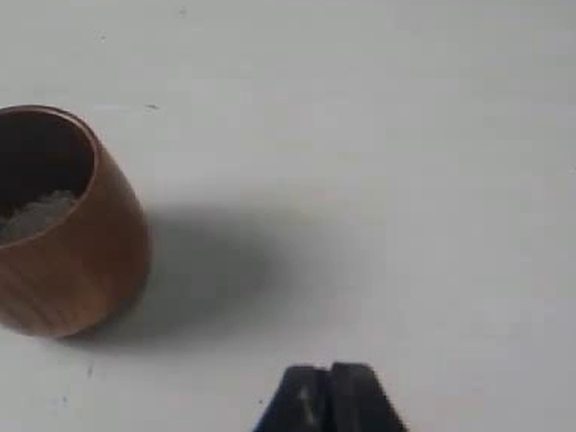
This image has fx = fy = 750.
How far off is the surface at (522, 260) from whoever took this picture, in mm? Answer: 331 millimetres
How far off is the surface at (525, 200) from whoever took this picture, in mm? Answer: 349 millimetres
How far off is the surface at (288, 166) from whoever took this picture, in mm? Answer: 372 millimetres
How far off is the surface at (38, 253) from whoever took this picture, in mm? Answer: 266 millimetres
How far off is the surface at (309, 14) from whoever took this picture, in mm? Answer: 433 millimetres
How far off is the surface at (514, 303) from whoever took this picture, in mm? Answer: 319 millimetres
